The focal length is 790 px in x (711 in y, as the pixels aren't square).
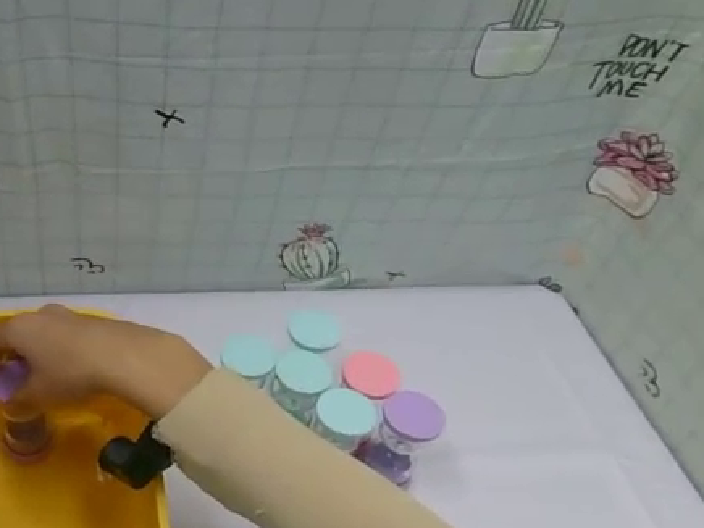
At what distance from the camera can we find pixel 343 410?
610mm

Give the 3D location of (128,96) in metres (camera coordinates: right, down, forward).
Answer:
(-0.159, -0.137, 0.559)

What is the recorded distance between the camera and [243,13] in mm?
529

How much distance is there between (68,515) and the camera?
1.912ft

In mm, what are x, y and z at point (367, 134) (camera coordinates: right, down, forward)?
(12, -116, 658)

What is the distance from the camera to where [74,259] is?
2.301ft

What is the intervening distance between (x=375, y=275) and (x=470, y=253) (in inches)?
3.57

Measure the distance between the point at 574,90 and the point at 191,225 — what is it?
12.77 inches

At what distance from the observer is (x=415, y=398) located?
0.633m

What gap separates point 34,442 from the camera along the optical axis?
58.5 centimetres

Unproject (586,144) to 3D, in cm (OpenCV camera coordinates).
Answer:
(19.0, -11.4, 75.0)

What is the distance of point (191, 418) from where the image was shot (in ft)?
1.395

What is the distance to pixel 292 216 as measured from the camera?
719 mm

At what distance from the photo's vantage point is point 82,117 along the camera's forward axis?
56.8 cm
